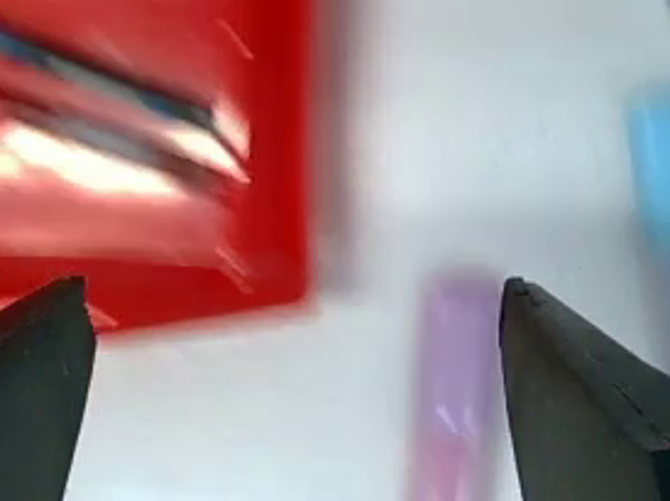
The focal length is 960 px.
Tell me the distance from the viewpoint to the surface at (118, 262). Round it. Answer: 30 centimeters
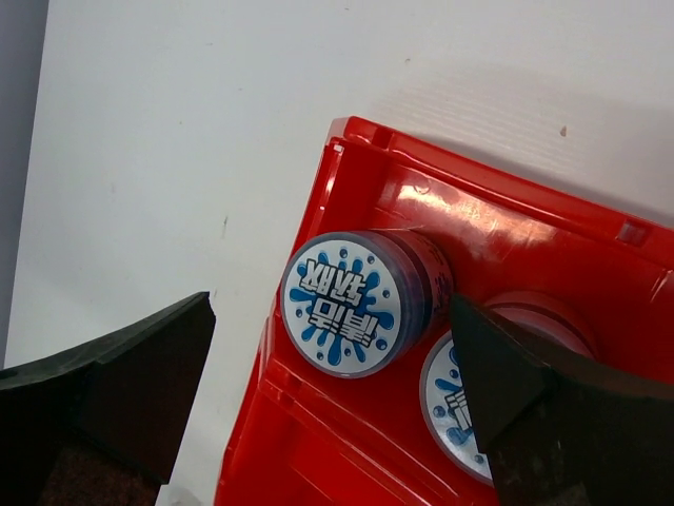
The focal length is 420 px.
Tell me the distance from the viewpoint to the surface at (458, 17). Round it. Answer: 21 centimeters
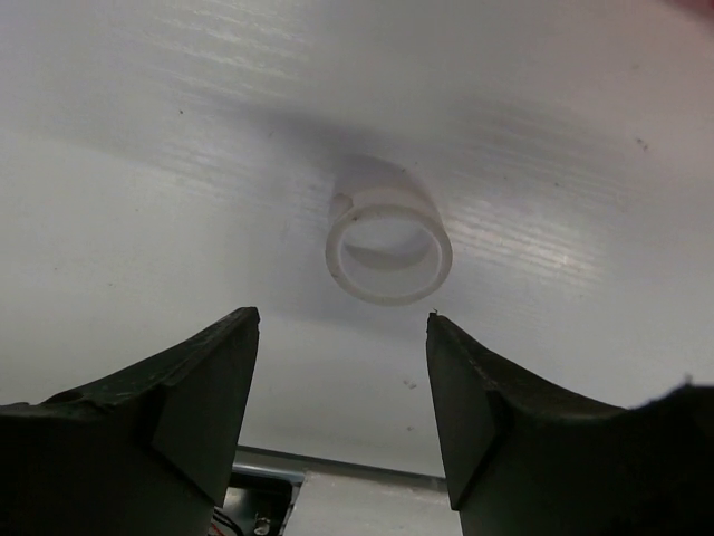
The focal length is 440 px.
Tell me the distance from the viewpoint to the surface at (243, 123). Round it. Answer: 17 centimeters
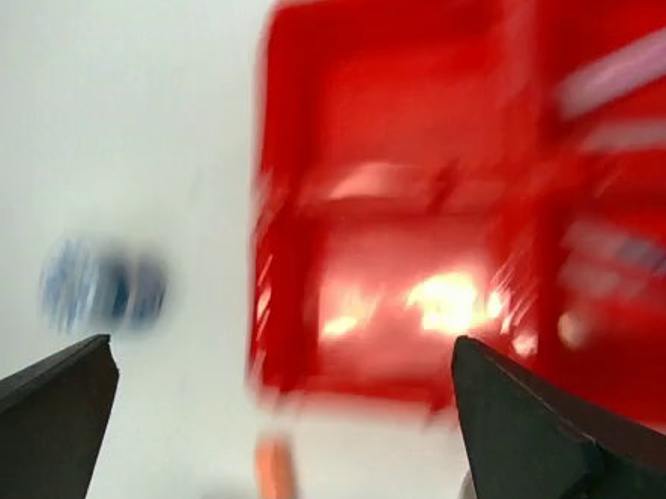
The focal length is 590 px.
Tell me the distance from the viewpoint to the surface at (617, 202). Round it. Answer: 32 centimeters
